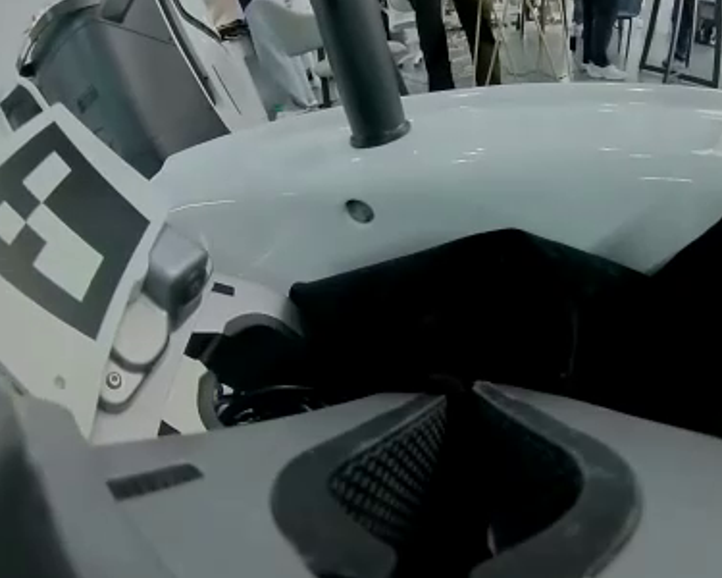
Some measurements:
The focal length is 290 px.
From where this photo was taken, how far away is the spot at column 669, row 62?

around 770 millimetres

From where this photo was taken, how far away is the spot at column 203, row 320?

around 139 millimetres

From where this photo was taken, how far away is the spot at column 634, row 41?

around 1108 millimetres

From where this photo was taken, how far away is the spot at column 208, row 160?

around 297 millimetres

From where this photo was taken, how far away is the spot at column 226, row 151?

around 292 millimetres

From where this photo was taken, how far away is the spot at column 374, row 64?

around 147 millimetres

